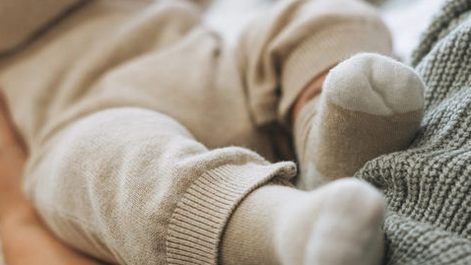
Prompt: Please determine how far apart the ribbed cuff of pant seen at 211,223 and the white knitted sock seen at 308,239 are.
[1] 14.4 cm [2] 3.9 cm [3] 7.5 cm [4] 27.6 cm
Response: 3

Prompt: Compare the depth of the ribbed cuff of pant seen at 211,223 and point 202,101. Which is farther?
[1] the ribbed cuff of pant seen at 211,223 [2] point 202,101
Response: 2

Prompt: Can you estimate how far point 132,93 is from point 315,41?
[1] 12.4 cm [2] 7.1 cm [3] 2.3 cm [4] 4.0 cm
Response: 1

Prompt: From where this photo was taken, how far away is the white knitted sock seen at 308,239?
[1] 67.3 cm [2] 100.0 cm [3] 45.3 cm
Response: 3

